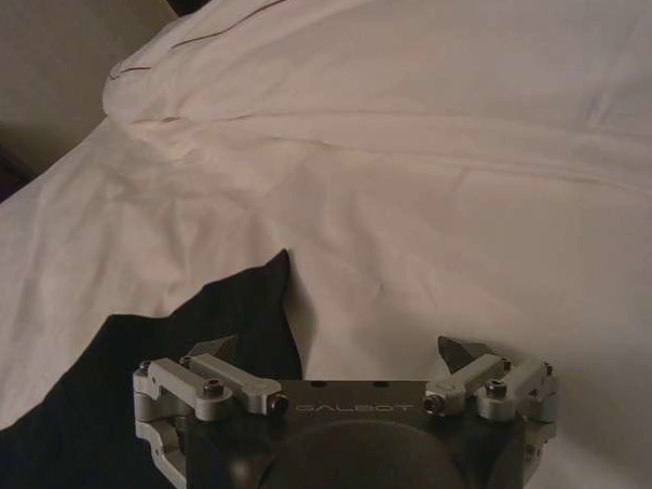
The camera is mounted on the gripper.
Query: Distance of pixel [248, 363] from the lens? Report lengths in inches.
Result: 10.3 inches.
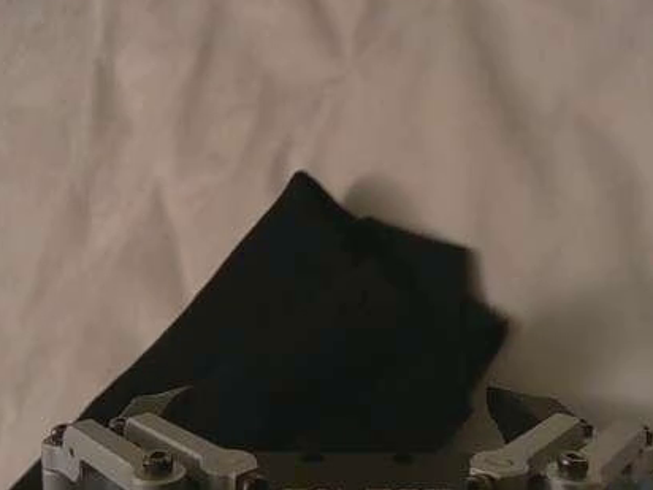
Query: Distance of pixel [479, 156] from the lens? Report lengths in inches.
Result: 11.2 inches.
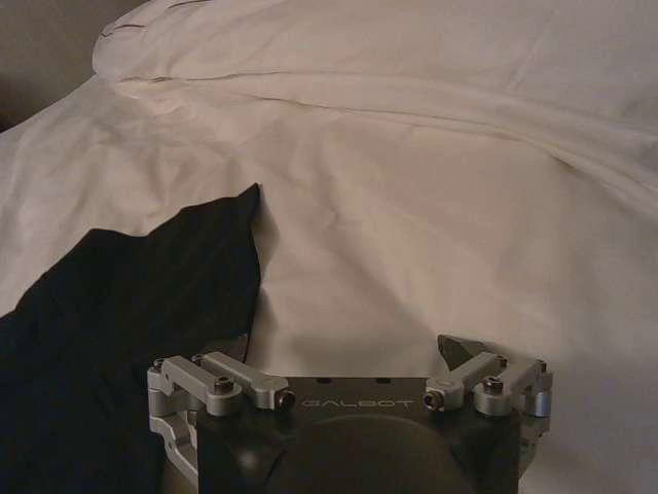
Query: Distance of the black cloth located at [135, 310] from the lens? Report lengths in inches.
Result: 11.6 inches.
